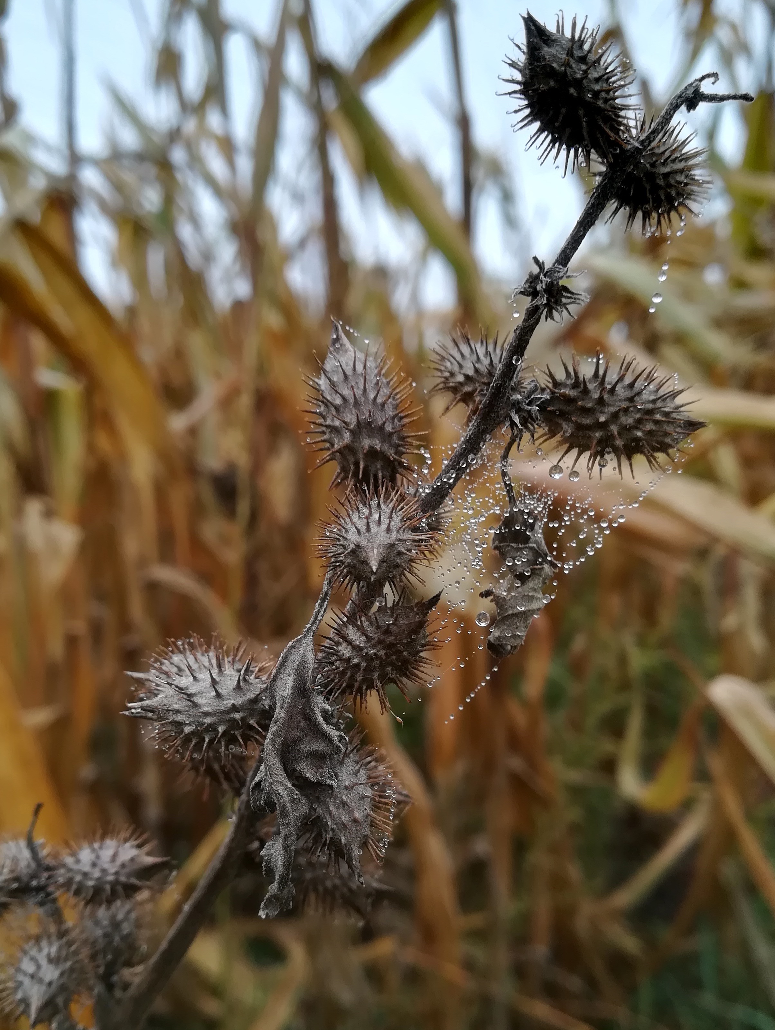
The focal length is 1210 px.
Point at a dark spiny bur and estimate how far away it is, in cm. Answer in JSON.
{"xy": [616, 413], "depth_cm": 17.7}
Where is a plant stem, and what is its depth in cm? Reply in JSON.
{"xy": [432, 497], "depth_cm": 17.3}
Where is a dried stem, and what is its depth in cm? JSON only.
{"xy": [536, 310], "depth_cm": 16.1}
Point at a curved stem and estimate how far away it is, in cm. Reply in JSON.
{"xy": [505, 472], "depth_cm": 18.0}
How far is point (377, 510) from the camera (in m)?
0.165
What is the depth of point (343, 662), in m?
0.167
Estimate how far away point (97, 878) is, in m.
0.192
